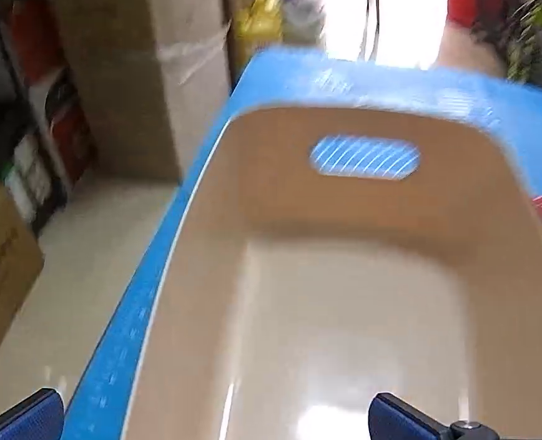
> how much behind the spot at pixel (196, 311) is the spot at pixel (84, 199)
Answer in inches. Digits only.
34.5
> What's the depth of the empty beige plastic bin at (349, 314) in this frame, in inches? Digits only.
12.8
> Is the spot at pixel (504, 113) nearer the camera than the spot at pixel (530, 223) is? (Y/N)
N
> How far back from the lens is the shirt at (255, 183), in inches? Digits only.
No shirt visible
